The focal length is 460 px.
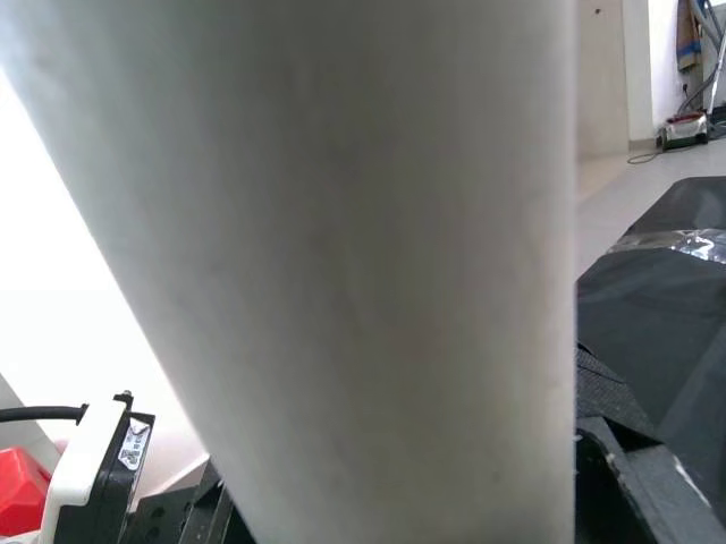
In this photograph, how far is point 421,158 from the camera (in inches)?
1.61

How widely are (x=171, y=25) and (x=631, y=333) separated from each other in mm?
457

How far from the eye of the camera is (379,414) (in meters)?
0.05

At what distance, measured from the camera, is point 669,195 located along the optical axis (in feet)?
2.13

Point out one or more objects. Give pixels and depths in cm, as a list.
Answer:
- white leg [374, 272]: 4.5 cm

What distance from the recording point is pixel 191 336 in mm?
53

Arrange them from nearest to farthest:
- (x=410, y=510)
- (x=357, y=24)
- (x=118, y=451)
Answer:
(x=357, y=24)
(x=410, y=510)
(x=118, y=451)

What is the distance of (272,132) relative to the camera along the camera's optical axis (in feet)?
0.13

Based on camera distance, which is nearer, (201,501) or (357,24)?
(357,24)

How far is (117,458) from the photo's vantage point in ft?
0.51

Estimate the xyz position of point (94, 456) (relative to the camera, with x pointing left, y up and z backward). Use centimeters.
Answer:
(8.9, -6.2, -15.2)

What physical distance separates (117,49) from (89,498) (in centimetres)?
15.2

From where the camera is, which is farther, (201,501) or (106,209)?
(201,501)

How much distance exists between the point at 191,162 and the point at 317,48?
15 mm

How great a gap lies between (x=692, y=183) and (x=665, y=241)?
20.8 cm

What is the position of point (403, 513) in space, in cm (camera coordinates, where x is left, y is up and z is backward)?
(-0.5, -3.2, -6.0)

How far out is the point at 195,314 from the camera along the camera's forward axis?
0.05m

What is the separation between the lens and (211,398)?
0.06m
